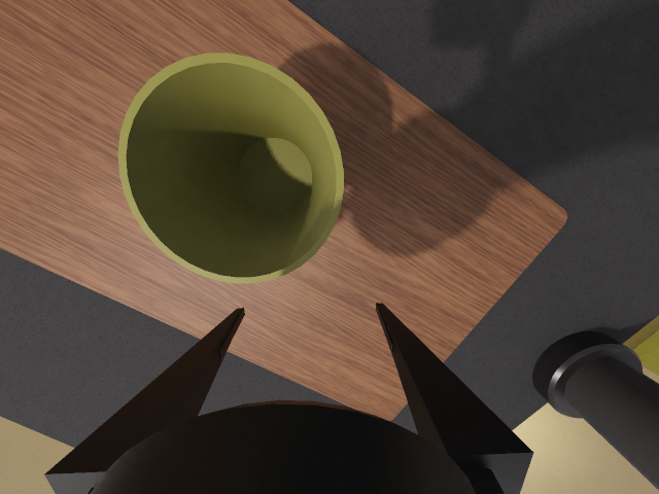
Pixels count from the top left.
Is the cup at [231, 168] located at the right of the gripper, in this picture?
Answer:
No
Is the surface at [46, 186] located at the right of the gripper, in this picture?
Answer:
No
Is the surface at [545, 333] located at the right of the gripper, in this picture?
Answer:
Yes
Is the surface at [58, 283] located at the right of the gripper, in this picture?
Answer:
No
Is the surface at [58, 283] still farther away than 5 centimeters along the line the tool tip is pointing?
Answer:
Yes
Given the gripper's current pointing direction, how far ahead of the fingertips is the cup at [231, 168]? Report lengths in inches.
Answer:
Roughly 2.3 inches
